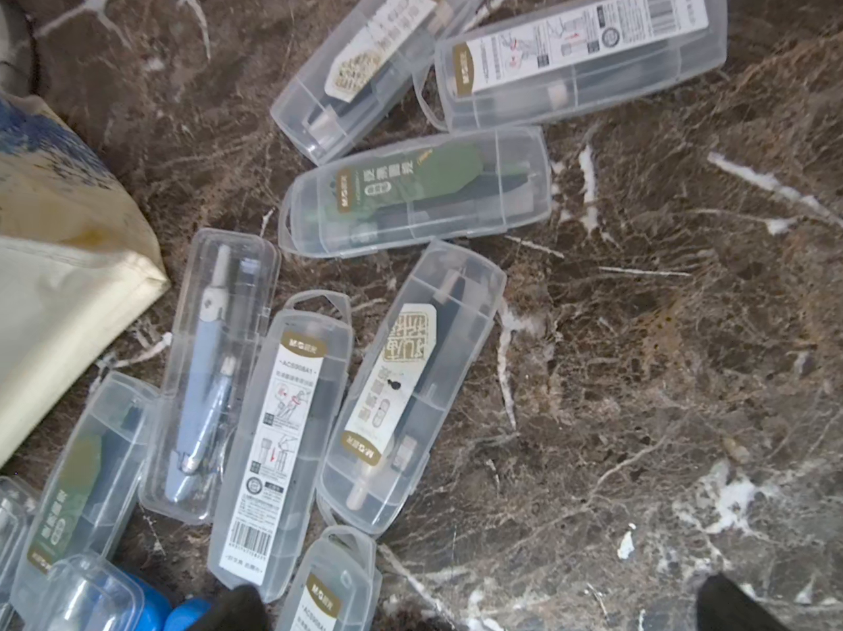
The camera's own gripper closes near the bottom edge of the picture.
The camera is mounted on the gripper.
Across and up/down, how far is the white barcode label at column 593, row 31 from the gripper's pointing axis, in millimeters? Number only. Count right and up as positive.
[+48, +119]
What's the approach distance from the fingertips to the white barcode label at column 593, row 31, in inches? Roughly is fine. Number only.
7
